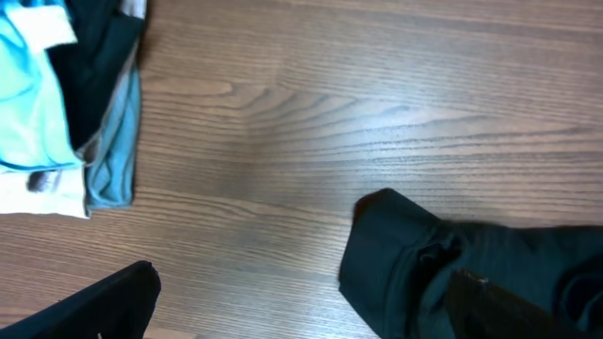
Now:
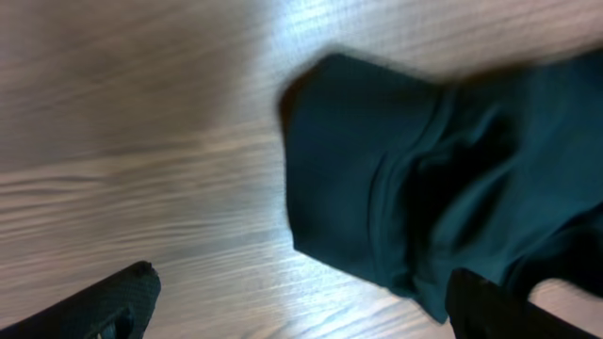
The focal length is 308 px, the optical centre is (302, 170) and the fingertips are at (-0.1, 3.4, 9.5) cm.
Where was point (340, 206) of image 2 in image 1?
[371, 273]
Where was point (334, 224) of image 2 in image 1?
[365, 284]
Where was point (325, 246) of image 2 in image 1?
[356, 296]
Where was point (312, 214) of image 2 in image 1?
[354, 272]
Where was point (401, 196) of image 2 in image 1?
[408, 280]
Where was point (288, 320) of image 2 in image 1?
out of view
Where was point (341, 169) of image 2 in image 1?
[378, 250]
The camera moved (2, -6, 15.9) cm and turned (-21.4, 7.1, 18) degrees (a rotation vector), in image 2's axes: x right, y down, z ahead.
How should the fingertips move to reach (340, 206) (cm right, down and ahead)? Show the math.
Same point in image 1: (371, 273)
Lens distortion: small
With the camera's turn undone = (371, 273) rotated by (21.4, -7.1, -18) degrees = (339, 136)
Disparity in y = 136 − 206 = -70 px
Pixels from centre = 136 − 170 = -34 px
Depth = (focal length × move down − pixels from centre × move ahead) / disparity = (308 × (-6) − (-34) × 15.9) / (-70) = (-1848 − (-540.6)) / (-70) = -1307.4 / (-70) = 18.7 cm
Right of the camera = (x − centre x) × depth / focal length = (340 − 302) × 18.7 / 308 = 2.3 cm
Down from the camera = (y − centre y) × depth / focal length = (206 − 170) × 18.7 / 308 = 2.2 cm
Offset = (right, down, depth) − fingertips = (2.3, 2.2, 18.7) − (-0.1, 3.4, 9.5) = (2.4, -1.2, 9.2) cm
Would closing now pinch that exact spot? no
